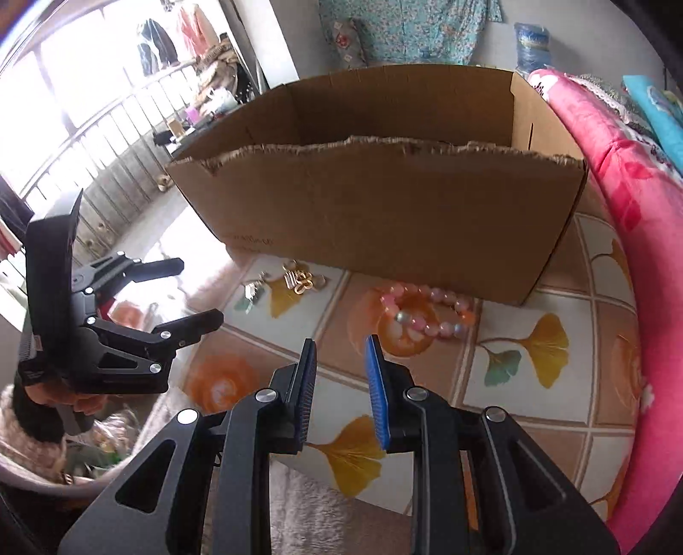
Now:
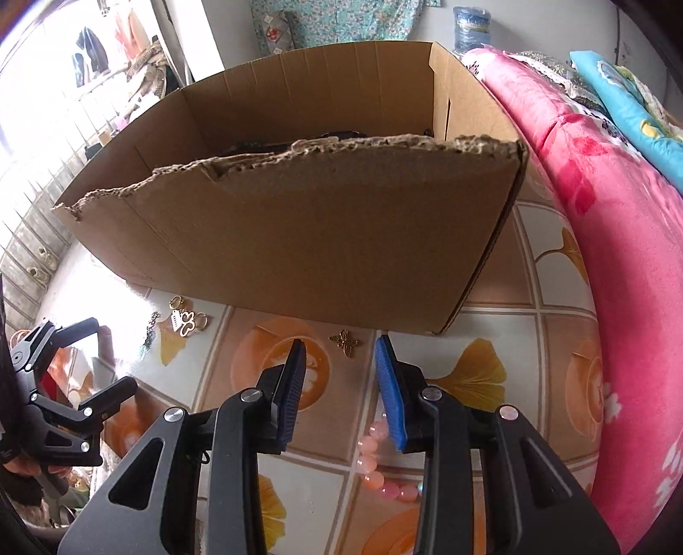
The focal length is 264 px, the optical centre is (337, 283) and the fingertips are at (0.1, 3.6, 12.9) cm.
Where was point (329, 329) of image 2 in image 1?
[436, 294]
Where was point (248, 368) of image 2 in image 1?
[365, 322]
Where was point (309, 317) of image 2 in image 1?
[419, 283]
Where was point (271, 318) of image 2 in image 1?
[387, 282]
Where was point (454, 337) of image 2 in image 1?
[531, 310]
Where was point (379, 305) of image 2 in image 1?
[474, 278]
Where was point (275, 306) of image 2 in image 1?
[388, 271]
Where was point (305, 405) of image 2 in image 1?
[414, 354]
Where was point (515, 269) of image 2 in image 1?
[575, 264]
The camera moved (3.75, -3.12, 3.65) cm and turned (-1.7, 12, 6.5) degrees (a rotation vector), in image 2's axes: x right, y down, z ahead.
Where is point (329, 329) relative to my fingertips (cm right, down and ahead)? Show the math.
Match in image 1: (436, 294)
Lens distortion: small
With the camera's turn undone = (436, 294) rotated by (1.7, -12, -6.5) degrees = (377, 278)
Disparity in y = 278 - 329 = -51 px
Pixels from centre = 278 - 283 = -5 px
Depth = (focal length * move down - pixels from centre * move ahead) / disparity = (264 * (-3.12) - (-5) * 3.65) / (-51) = (-823.68 - (-18.25)) / (-51) = -805.43 / (-51) = 15.8 cm
Right of the camera = (x - centre x) * depth / focal length = (329 - 337) * 15.8 / 264 = -0.5 cm
Down from the camera = (y - centre y) * depth / focal length = (329 - 283) * 15.8 / 264 = 2.8 cm
Offset = (right, down, depth) - fingertips = (-0.5, 2.8, 15.8) - (0.1, 3.6, 12.9) = (-0.6, -0.8, 2.9) cm
Between the fingers? no
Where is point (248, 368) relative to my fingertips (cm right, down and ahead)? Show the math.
Match in image 1: (365, 322)
Lens distortion: too large to triangulate
Estimated depth: about 14.6 cm
Right of the camera: about -5.4 cm
Down from the camera: about 5.1 cm
Offset = (right, down, depth) - fingertips = (-5.4, 5.1, 14.6) - (0.1, 3.6, 12.9) = (-5.5, 1.5, 1.7) cm
Between the fingers? no
